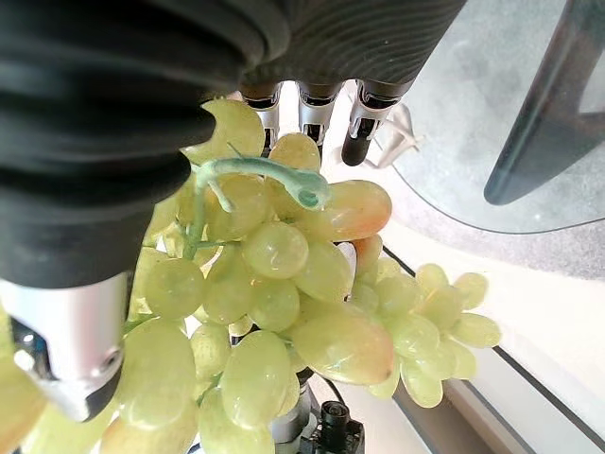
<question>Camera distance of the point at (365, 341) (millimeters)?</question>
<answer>Approximately 103 millimetres.</answer>
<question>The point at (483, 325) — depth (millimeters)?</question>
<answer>Approximately 180 millimetres.</answer>
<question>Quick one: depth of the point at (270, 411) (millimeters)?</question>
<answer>Approximately 96 millimetres.</answer>
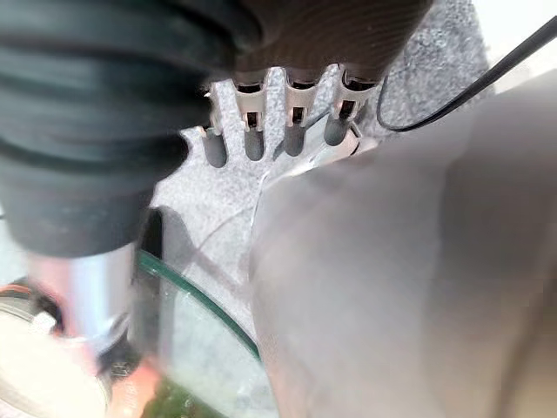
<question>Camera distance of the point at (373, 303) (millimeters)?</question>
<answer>Approximately 97 millimetres.</answer>
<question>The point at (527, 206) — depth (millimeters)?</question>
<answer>Approximately 78 millimetres.</answer>
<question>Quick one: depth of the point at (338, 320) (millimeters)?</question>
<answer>Approximately 104 millimetres.</answer>
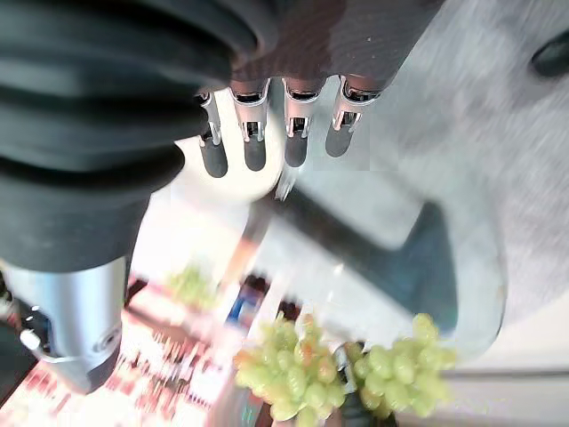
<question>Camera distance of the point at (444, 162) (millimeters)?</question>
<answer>Approximately 724 millimetres.</answer>
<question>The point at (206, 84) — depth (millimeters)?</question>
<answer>Approximately 61 millimetres.</answer>
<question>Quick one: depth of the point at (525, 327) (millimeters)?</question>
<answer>Approximately 1081 millimetres.</answer>
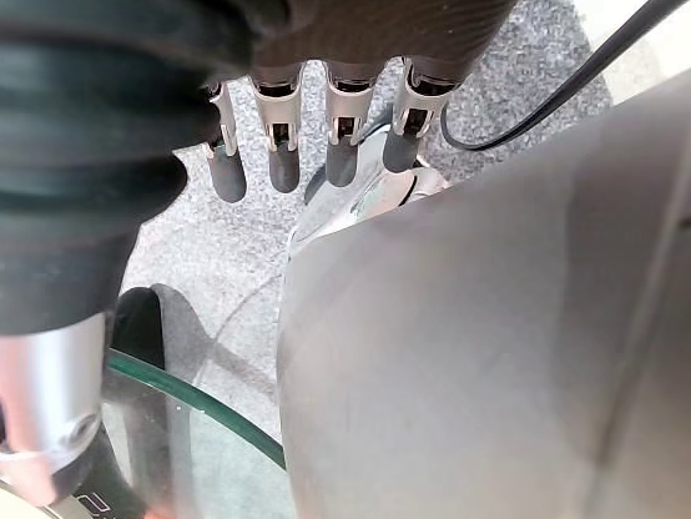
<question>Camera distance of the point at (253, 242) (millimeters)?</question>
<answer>Approximately 590 millimetres.</answer>
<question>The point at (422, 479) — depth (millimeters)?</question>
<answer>Approximately 100 millimetres.</answer>
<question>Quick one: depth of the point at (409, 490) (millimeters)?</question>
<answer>Approximately 101 millimetres.</answer>
